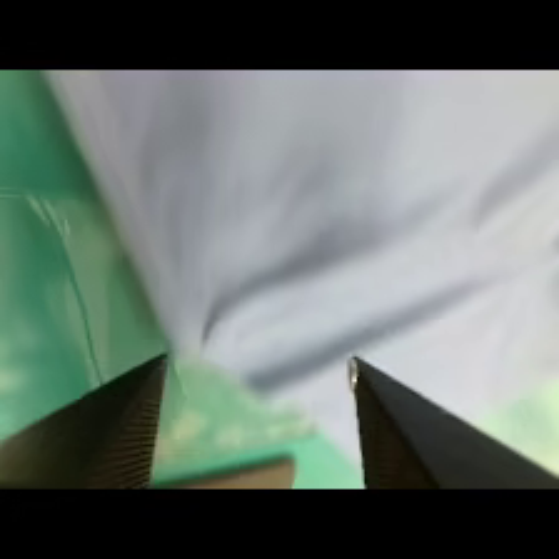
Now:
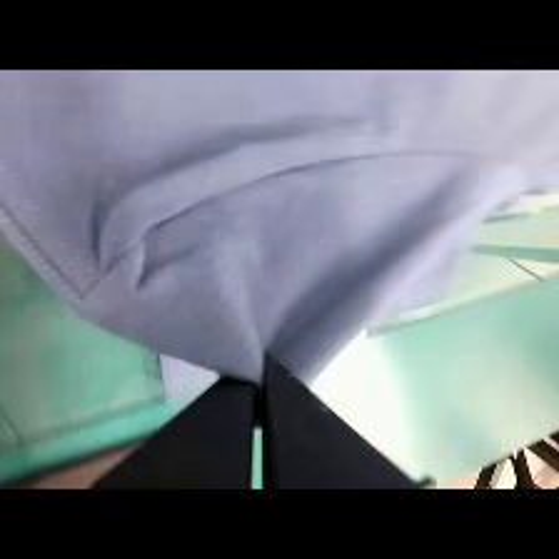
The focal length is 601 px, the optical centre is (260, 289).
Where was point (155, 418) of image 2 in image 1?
[258, 454]
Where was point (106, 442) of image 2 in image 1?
[210, 471]
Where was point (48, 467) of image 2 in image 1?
[158, 487]
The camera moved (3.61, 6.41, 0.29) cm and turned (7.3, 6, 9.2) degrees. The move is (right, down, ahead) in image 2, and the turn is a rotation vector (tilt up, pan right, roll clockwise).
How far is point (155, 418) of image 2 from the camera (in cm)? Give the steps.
Same point in image 1: (258, 454)
Lens distortion: small
Corrected for the turn = (258, 454) rotated by (-7.3, -6, -9.2) degrees = (228, 544)
Parallax in y = 544 - 418 = 126 px
Pixels from centre = 544 - 289 = 255 px
Depth = (focal length × move down - pixels from centre × move ahead) / parallax = (601 × 6.41 - 255 × 0.29) / 126 = (3852.41 - 73.95) / 126 = 3778.46 / 126 = 30.0 cm
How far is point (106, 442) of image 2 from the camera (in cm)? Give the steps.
Same point in image 1: (210, 471)
Lens distortion: small
Corrected for the turn = (210, 471) rotated by (-7.3, -6, -9.2) degrees = (180, 572)
Parallax in y = 572 - 442 = 130 px
Pixels from centre = 572 - 289 = 283 px
Depth = (focal length × move down - pixels from centre × move ahead) / parallax = (601 × 6.41 - 283 × 0.29) / 130 = (3852.41 - 82.07) / 130 = 3770.34 / 130 = 29.0 cm
